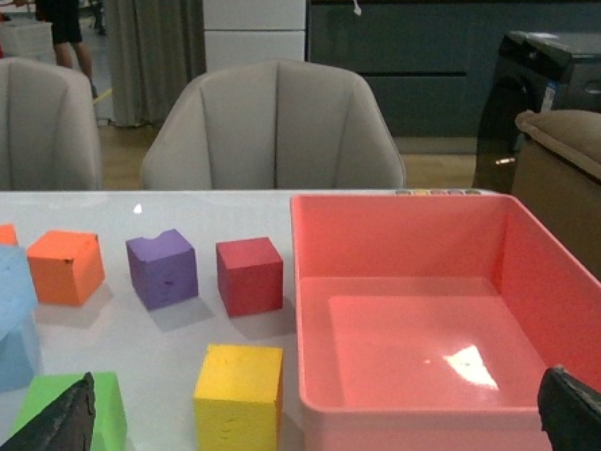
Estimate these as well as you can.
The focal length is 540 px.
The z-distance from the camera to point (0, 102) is 1.06m.
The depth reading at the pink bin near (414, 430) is 0.31m.
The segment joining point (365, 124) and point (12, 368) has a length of 0.76m.
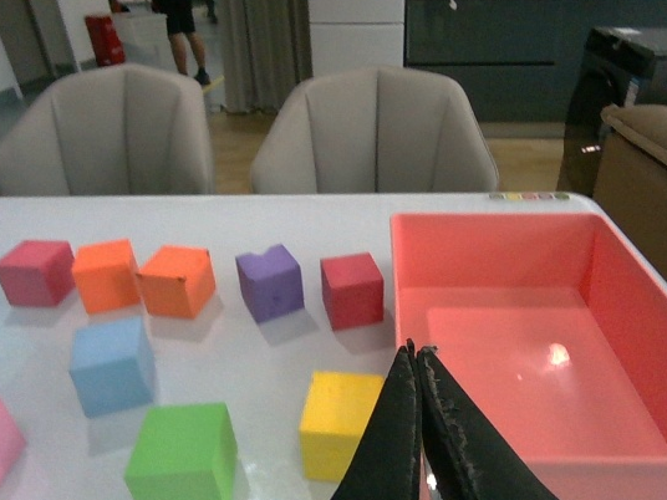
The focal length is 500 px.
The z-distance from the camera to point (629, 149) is 1.45m.
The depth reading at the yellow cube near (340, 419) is 0.38m.
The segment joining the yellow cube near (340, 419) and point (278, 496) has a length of 0.08m.
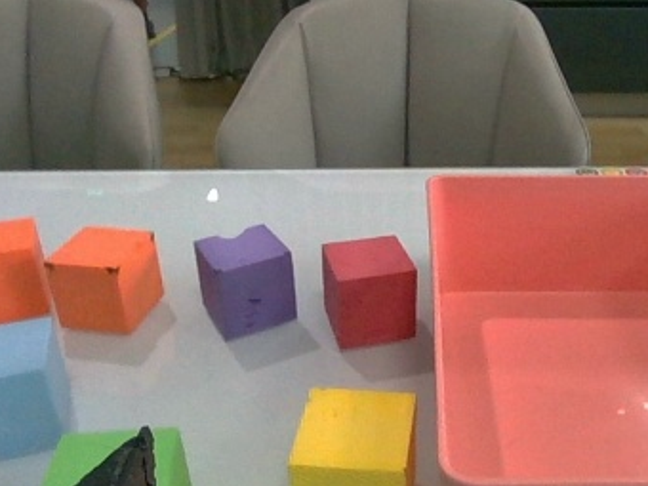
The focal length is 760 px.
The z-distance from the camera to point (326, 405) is 0.41m.
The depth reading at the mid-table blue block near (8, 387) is 0.46m.
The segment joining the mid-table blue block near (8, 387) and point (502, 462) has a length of 0.30m.
